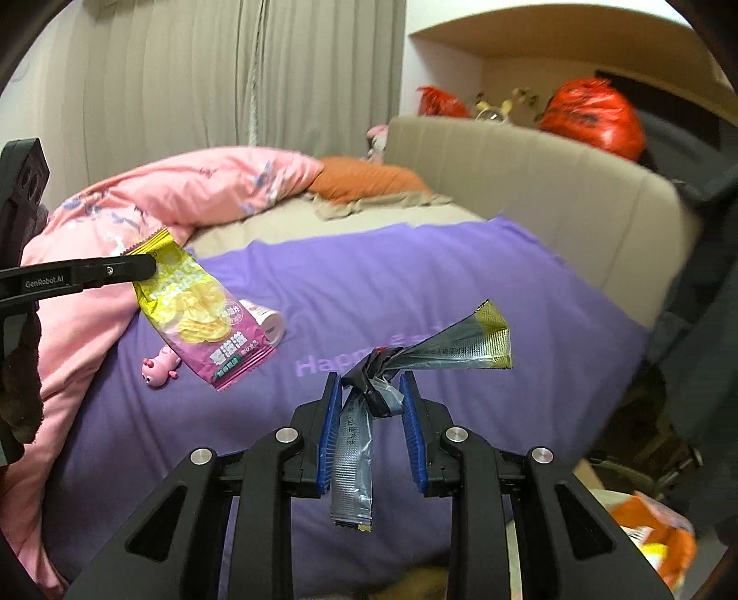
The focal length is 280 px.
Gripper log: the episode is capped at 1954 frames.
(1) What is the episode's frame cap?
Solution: The episode is capped at 1954 frames.
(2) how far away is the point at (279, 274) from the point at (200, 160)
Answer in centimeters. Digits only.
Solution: 50.5
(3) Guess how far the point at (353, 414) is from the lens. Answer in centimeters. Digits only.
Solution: 11.8
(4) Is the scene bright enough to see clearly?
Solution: Yes, the room is evenly lit and the main objects are easy to see.
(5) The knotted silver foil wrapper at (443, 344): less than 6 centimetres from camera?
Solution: no
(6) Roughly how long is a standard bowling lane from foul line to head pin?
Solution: About 18 metres (60 feet)
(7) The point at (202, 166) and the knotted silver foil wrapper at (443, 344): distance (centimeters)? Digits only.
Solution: 79.7
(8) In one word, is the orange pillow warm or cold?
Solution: Unknown
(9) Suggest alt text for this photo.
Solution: Two black grippers hold a yellow and pink snack bag and a knotted foil wrapper in front of a bed with a purple cover.
